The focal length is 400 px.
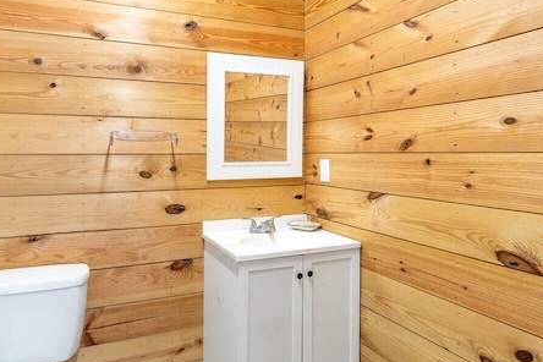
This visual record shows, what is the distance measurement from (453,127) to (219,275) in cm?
112

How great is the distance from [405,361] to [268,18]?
5.62 ft

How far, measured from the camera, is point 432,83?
1455 mm

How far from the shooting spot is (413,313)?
158cm

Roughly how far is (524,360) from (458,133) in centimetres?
70

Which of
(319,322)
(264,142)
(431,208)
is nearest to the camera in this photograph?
(431,208)

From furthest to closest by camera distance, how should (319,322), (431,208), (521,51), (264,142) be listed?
(264,142) → (319,322) → (431,208) → (521,51)

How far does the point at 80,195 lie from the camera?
1.71 m

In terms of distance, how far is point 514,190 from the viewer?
3.99ft

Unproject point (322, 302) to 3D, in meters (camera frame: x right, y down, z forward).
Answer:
(0.21, 0.53, 1.76)

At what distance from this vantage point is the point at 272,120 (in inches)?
82.3

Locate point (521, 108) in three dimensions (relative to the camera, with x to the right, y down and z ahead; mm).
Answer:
(713, -211, 1186)

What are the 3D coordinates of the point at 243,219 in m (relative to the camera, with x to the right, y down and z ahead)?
(-0.15, 0.20, 2.05)

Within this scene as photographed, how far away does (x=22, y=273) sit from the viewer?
60.4 inches

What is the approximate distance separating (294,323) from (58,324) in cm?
94

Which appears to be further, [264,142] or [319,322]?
[264,142]

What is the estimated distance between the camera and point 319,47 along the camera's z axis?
206 centimetres

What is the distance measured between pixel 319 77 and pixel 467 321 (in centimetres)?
128

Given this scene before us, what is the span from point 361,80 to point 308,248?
0.78 metres

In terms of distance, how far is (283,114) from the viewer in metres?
2.12

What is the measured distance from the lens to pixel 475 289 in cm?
135

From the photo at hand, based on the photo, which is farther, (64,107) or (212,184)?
(212,184)
